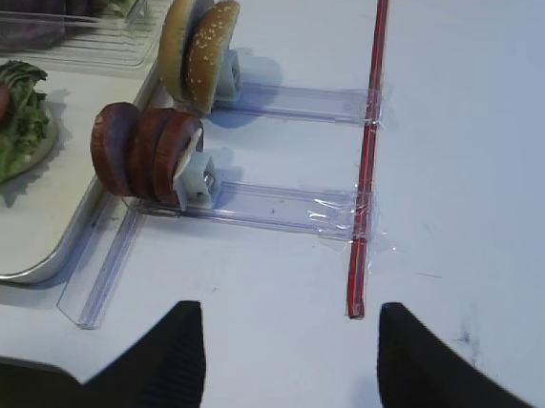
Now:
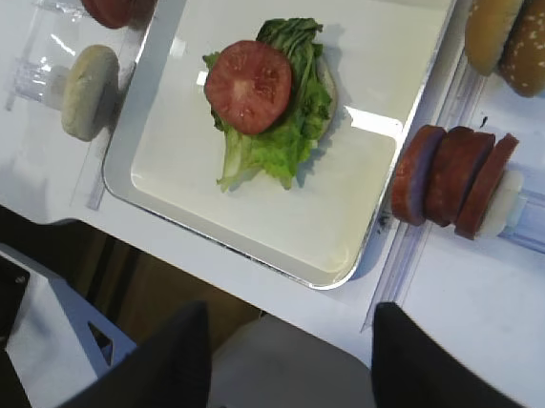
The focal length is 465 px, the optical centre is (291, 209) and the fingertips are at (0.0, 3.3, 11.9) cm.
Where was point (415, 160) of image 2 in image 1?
[111, 114]
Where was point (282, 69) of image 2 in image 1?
[0, 93]
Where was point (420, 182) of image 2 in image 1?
[120, 141]
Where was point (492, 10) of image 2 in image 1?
[171, 25]
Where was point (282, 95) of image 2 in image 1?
out of view
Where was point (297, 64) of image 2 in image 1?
[16, 93]
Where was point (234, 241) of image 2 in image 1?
out of view
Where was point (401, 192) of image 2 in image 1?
[99, 138]
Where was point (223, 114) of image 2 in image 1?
out of view
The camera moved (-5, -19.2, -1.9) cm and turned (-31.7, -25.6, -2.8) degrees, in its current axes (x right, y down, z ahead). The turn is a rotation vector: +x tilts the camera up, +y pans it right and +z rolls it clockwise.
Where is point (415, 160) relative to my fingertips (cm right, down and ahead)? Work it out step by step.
Same point in image 1: (111, 114)
Lens distortion: small
With the camera's turn undone = (111, 114) rotated by (31.7, 25.6, 2.8) degrees = (325, -215)
Disparity in y = -215 - 160 = -375 px
Pixels from centre = -215 - 209 = -424 px
Depth = (focal length * move down - pixels from centre * move ahead) / disparity = (465 * (-19.2) - (-424) * (-1.9)) / (-375) = (-8928 - 805.6) / (-375) = -9733.6 / (-375) = 26.0 cm
Right of the camera = (x - centre x) * depth / focal length = (415 - 291) * 26.0 / 465 = 6.9 cm
Down from the camera = (y - centre y) * depth / focal length = (160 - 209) * 26.0 / 465 = -2.7 cm
From the fingertips = (right, down, depth) - fingertips = (6.9, -2.7, 26.0) - (0.0, 3.3, 11.9) = (6.9, -6.0, 14.1) cm
Is that point where the fingertips would close? no
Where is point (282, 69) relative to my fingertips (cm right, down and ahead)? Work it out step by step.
Same point in image 1: (0, 93)
Lens distortion: small
With the camera's turn undone = (0, 93) rotated by (31.7, 25.6, 2.8) degrees = (206, -222)
Disparity in y = -222 - 69 = -291 px
Pixels from centre = -222 - 209 = -431 px
Depth = (focal length * move down - pixels from centre * move ahead) / disparity = (465 * (-19.2) - (-431) * (-1.9)) / (-291) = (-8928 - 818.9) / (-291) = -9746.9 / (-291) = 33.5 cm
Right of the camera = (x - centre x) * depth / focal length = (282 - 291) * 33.5 / 465 = -0.6 cm
Down from the camera = (y - centre y) * depth / focal length = (69 - 209) * 33.5 / 465 = -10.1 cm
From the fingertips = (right, down, depth) - fingertips = (-0.6, -10.1, 33.5) - (0.0, 3.3, 11.9) = (-0.6, -13.4, 21.6) cm
Is that point where the fingertips would close? no
